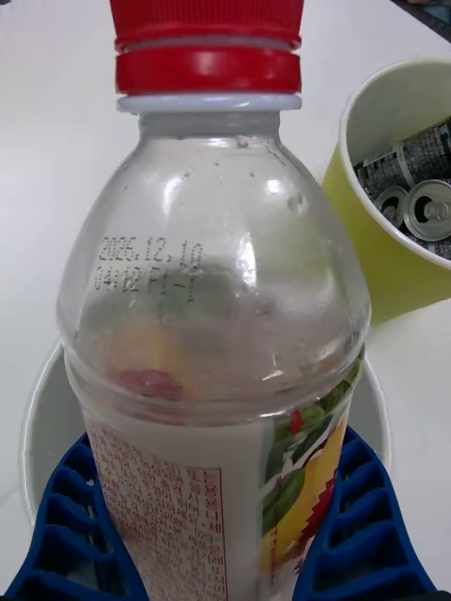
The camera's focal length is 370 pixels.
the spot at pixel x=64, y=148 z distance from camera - 0.518 metres
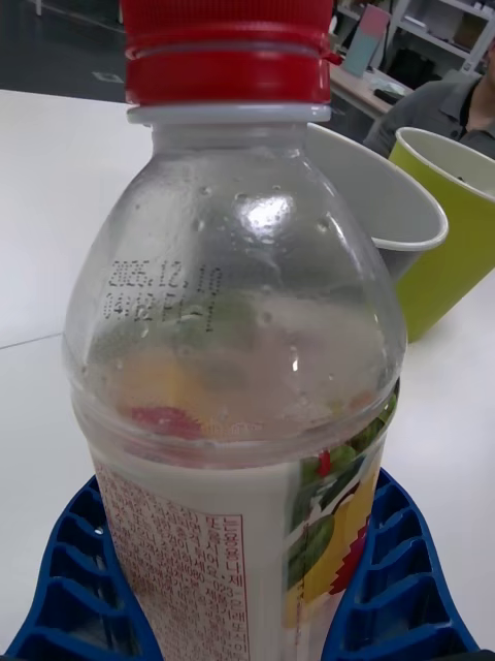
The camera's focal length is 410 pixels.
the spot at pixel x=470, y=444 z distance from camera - 0.479 metres
